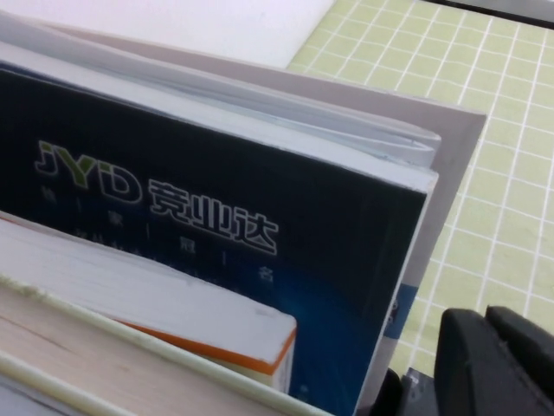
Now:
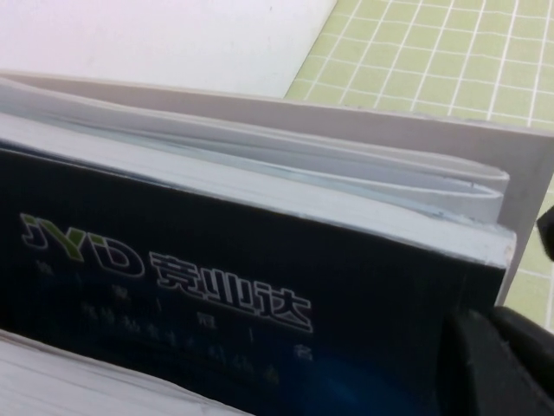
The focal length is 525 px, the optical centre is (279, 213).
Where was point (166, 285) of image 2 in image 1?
[158, 211]
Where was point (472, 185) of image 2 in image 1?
[412, 141]
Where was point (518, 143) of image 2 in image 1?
[449, 117]
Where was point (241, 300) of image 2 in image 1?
[221, 225]
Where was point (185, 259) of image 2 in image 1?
[179, 186]
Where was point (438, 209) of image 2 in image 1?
[383, 153]
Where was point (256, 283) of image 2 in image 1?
[236, 209]
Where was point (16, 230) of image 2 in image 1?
[30, 156]
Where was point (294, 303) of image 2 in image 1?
[265, 227]
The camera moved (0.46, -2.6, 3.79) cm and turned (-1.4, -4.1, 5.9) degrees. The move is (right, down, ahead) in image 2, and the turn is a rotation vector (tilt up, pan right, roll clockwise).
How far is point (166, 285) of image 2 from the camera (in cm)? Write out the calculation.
In image 1: (158, 211)
Lens distortion: small
Without the rotation = (158, 211) rotated by (1.4, 4.1, -5.9) degrees = (197, 209)
Disparity in y = 209 - 285 = -76 px
Pixels from centre = 209 - 213 = -4 px
Depth = (focal length * move down - pixels from centre * move ahead) / disparity = (525 * (-2.6) - (-4) * 3.79) / (-76) = (-1365 - (-15.16)) / (-76) = -1349.84 / (-76) = 17.8 cm
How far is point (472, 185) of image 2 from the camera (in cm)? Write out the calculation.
In image 1: (412, 141)
Lens distortion: small
Without the rotation = (412, 141) rotated by (1.4, 4.1, -5.9) degrees = (444, 111)
Disparity in y = 111 - 185 = -74 px
Pixels from centre = 111 - 213 = -102 px
Depth = (focal length * move down - pixels from centre * move ahead) / disparity = (525 * (-2.6) - (-102) * 3.79) / (-74) = (-1365 - (-386.58)) / (-74) = -978.42 / (-74) = 13.2 cm
